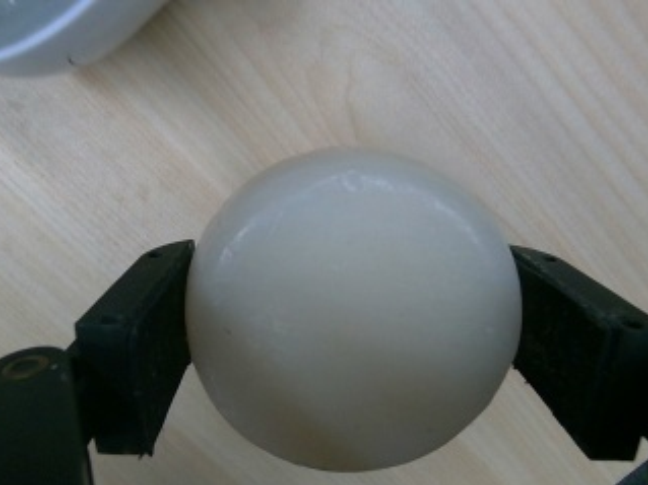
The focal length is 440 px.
Where in the image can you see a white ball?

(354,309)

i need the depth for point (275,181)

roughly 8 cm

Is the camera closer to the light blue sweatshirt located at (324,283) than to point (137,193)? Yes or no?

I'd need a view that shows the light blue sweatshirt, and this one doesn't.

